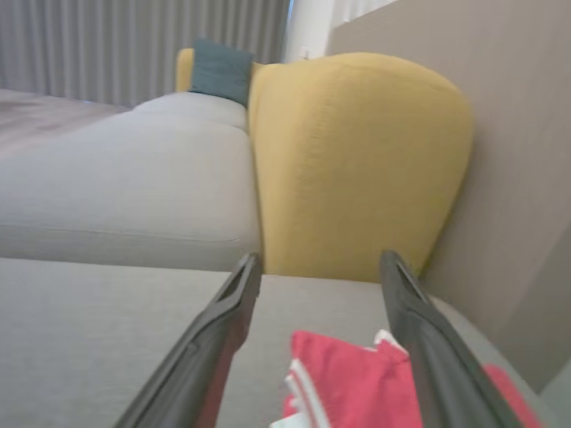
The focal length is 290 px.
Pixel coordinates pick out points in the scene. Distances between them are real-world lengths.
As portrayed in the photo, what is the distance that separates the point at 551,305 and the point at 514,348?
0.298 ft

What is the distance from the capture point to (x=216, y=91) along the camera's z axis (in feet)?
8.082

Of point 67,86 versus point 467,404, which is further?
point 67,86

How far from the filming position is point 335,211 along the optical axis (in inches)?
18.36

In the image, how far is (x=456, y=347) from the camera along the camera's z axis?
63mm

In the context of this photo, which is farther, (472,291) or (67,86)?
(67,86)

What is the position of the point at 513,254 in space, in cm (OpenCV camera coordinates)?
(33.7, 5.9, 39.5)

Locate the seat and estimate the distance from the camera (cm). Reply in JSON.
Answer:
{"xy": [84, 333], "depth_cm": 25.7}

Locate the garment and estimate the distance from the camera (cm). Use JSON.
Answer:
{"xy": [351, 380], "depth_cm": 18.7}

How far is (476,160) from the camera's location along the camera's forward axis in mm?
486

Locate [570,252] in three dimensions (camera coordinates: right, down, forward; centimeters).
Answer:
(38.3, 5.0, 34.7)

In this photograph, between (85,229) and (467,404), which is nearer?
(467,404)

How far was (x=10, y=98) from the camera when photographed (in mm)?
2770

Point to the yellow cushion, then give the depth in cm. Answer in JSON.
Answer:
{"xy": [351, 166], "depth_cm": 43.9}

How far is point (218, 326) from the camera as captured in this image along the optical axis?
76 millimetres

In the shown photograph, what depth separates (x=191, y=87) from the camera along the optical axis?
8.066 ft

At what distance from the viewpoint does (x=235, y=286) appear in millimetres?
94

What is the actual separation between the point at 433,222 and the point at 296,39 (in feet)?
8.341

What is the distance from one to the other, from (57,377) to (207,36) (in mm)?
3577

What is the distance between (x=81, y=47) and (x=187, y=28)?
3.370ft
